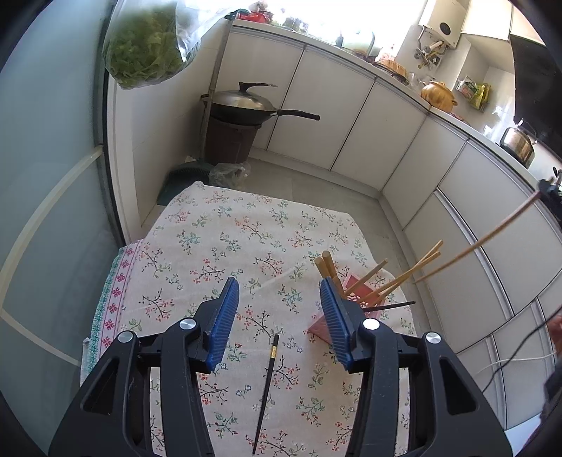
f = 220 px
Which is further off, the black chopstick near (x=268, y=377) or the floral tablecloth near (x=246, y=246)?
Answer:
floral tablecloth
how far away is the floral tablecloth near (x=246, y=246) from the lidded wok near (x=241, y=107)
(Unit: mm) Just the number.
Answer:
593
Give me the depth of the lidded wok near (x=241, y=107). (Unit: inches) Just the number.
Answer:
28.6
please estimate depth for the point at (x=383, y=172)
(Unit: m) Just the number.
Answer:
1.250
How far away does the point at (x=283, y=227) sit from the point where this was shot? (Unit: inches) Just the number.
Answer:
19.1
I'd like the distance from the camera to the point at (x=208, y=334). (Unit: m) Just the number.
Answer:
0.074
